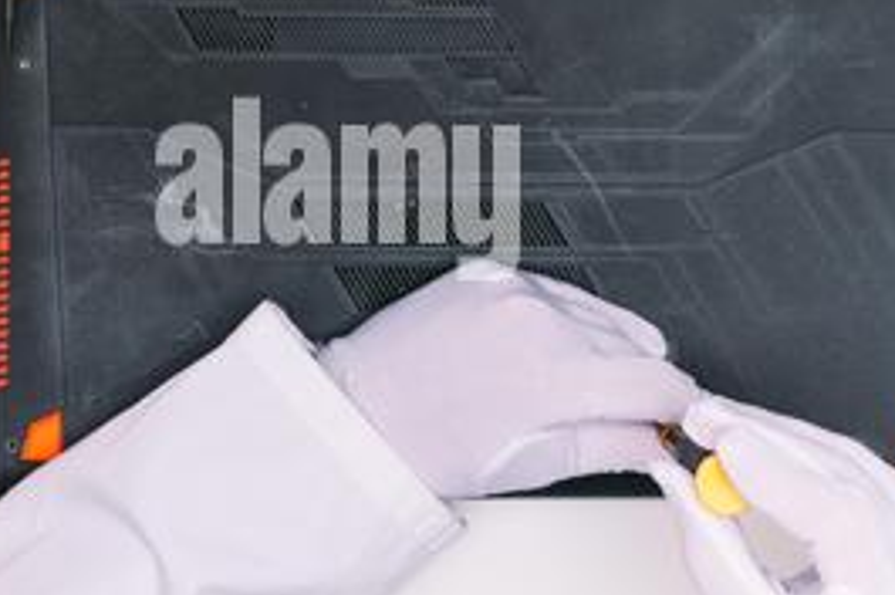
| the laptop vent grille @ 329,8 camera distance | 957 millimeters |
| the screwdriver @ 704,471 depth from viewpoint | 878 millimeters |
| distance from the screwdriver @ 704,471 to the white glove @ 511,380 | 76 millimeters |
